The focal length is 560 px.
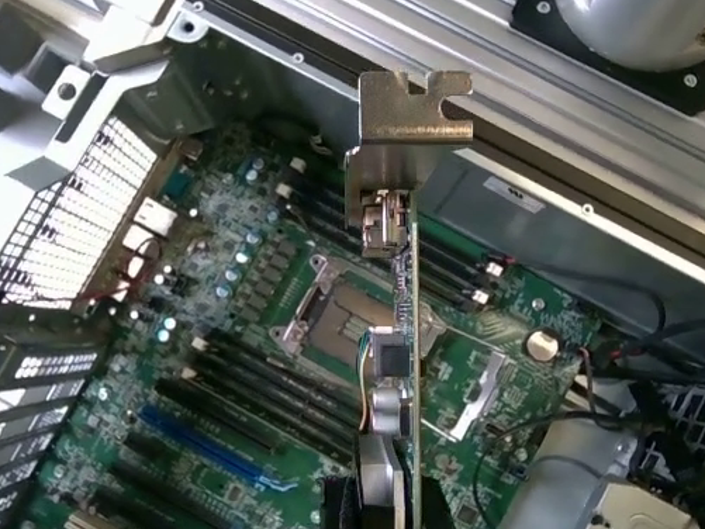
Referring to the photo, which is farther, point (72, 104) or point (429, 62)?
point (429, 62)

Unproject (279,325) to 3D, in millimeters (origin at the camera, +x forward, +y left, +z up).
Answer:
(374, 50, -42)

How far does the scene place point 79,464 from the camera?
36.2 cm

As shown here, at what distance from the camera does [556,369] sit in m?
0.373

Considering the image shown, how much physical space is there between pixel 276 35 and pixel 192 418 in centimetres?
24.9

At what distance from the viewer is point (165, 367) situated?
371mm

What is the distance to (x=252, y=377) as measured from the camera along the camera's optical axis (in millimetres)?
367

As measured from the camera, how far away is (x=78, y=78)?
0.253 metres

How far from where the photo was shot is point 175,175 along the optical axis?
1.239 feet

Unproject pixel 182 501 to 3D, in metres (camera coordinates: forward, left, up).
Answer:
(0.356, 0.113, -0.157)

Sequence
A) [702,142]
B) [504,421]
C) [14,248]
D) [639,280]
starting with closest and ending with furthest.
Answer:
1. [14,248]
2. [639,280]
3. [504,421]
4. [702,142]

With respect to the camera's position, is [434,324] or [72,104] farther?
[434,324]

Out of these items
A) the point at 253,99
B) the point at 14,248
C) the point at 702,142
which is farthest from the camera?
the point at 702,142

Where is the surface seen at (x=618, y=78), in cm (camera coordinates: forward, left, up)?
(41.9, -19.7, 13.8)

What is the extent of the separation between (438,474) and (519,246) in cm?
15.8

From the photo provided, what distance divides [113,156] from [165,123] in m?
0.035

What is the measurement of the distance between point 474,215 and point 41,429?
30.0cm

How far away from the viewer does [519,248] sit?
13.66 inches

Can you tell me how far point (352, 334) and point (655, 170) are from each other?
0.254 m

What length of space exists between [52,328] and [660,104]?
0.444 meters

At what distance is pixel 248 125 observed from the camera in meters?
0.393

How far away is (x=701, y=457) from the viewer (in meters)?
0.313

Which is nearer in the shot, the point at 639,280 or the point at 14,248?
the point at 14,248
